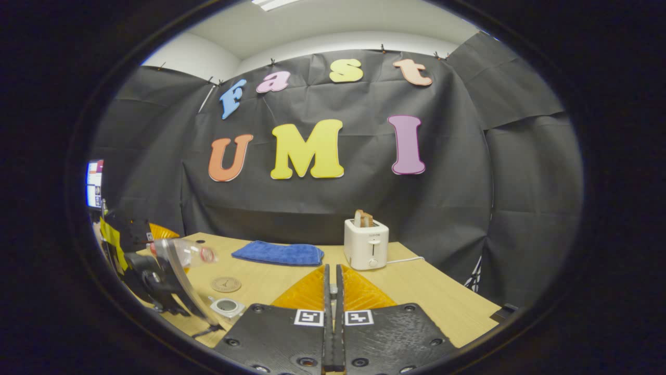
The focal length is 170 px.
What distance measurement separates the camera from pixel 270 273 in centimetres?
45.2

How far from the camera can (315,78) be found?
81.1 cm

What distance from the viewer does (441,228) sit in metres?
0.597

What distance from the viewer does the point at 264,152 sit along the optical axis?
2.577 ft

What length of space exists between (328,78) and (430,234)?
1085 millimetres

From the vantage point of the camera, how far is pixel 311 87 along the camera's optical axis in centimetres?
80.5

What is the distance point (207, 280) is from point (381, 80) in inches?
50.19

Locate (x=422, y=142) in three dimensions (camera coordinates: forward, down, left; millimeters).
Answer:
(627, -235, -380)

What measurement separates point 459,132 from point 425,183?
0.340 m

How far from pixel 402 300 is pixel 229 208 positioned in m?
0.884

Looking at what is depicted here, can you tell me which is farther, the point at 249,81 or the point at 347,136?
the point at 249,81

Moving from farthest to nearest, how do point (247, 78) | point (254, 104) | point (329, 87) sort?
point (247, 78) → point (254, 104) → point (329, 87)

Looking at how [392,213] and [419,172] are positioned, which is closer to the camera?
[419,172]

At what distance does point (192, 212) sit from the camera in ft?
2.630

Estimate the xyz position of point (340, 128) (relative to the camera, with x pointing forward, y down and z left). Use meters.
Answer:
(0.732, -0.328, -0.030)

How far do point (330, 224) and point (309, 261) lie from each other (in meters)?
0.230

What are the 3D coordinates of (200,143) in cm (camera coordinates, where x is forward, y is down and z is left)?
(87.2, -38.8, 96.4)

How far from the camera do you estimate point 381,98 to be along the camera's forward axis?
71.6 centimetres

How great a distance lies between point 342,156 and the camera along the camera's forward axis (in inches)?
28.25

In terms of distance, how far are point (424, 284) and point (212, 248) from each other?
848 millimetres

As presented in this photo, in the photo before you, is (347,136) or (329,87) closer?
(347,136)

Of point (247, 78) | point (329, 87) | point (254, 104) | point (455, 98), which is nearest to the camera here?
point (455, 98)

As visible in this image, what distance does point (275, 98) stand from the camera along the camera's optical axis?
0.828 meters
